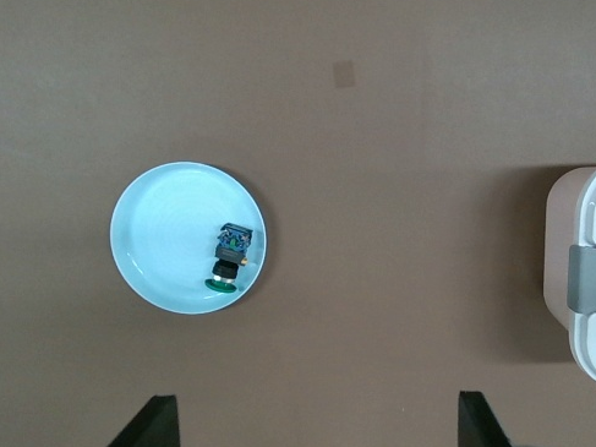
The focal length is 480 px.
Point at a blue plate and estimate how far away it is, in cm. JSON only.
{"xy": [169, 217], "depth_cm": 57.5}
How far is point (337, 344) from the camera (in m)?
0.61
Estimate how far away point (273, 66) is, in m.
0.55
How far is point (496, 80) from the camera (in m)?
0.56
